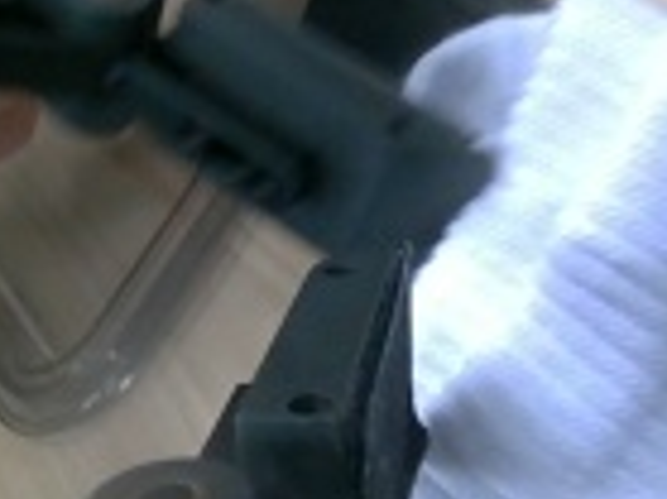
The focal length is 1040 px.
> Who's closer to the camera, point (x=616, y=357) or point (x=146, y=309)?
Point (x=616, y=357)
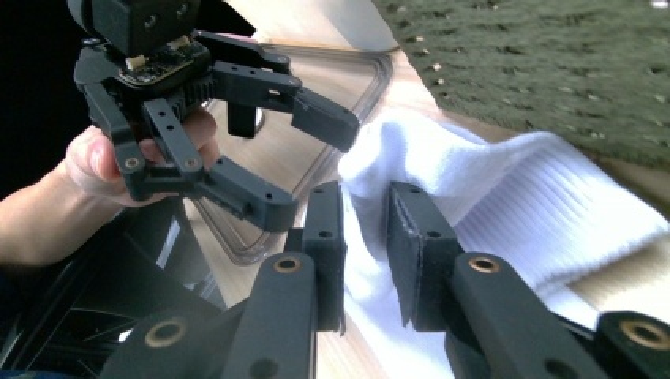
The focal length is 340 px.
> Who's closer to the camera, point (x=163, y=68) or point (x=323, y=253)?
Point (x=323, y=253)
